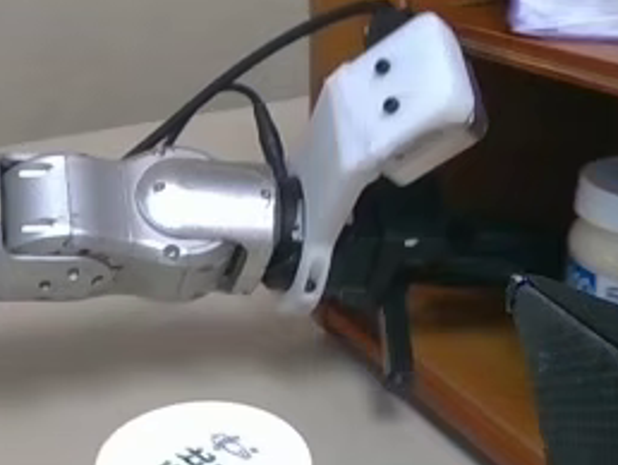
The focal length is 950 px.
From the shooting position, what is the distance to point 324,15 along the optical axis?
0.390 meters

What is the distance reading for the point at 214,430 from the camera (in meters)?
0.245

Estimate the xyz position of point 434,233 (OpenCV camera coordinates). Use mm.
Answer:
(46, 1, 369)

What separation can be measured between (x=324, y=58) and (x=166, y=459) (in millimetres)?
217

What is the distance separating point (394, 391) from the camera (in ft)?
1.402

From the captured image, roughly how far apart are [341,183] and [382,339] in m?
0.083

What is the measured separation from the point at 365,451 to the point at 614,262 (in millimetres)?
131

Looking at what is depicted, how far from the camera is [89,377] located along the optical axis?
0.433m

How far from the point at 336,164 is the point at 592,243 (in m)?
0.087

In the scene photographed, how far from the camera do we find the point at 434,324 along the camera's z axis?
16.95 inches

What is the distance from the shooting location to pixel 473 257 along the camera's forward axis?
0.371 m

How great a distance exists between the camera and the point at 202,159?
1.200 feet

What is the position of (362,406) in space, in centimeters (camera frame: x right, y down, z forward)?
(2.3, 7.6, 41.9)

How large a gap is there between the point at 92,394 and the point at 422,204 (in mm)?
172

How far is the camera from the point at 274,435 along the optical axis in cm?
24.5

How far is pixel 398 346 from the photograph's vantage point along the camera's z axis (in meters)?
0.379

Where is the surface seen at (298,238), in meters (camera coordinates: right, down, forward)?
(-0.005, 0.002, 0.350)
